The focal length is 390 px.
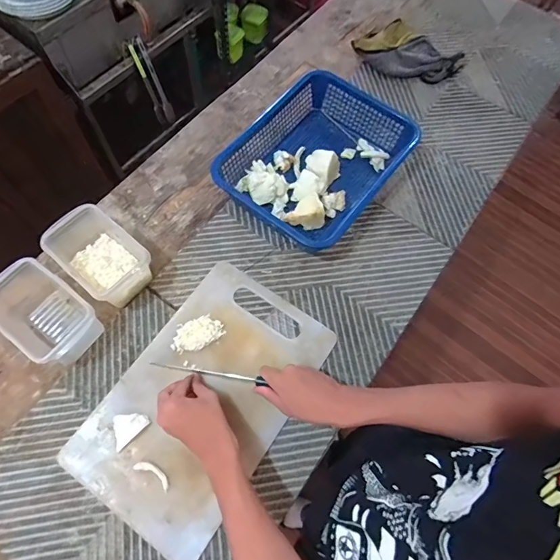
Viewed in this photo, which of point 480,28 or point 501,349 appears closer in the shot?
point 480,28

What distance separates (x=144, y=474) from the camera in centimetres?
54.9

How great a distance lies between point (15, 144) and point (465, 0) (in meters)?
1.24

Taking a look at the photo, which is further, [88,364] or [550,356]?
[550,356]

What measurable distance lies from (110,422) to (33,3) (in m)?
1.11

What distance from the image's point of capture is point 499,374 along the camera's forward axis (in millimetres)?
1672

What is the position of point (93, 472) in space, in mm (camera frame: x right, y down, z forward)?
(-268, 276, 545)

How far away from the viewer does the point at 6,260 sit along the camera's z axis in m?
1.24

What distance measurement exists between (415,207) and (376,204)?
2.97 inches

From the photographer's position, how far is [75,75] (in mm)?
1143

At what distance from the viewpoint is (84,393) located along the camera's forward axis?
0.59m

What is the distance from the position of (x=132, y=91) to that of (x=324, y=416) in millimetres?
1353

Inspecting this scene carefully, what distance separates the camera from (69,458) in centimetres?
54.9

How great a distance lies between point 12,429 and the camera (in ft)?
1.88

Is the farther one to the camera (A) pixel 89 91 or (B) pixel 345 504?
(A) pixel 89 91

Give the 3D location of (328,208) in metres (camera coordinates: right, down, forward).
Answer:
(0.092, -0.136, 0.733)

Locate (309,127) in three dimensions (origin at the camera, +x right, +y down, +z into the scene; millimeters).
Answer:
(60, -314, 799)

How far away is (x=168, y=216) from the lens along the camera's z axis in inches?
28.66

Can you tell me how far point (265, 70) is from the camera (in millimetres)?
867

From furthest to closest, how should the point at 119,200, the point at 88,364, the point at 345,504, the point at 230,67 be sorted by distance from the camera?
the point at 230,67
the point at 119,200
the point at 88,364
the point at 345,504

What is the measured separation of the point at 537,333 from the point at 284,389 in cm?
170.3

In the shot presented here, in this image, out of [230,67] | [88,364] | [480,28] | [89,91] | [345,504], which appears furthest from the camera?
[230,67]

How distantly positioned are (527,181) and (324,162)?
6.091 ft
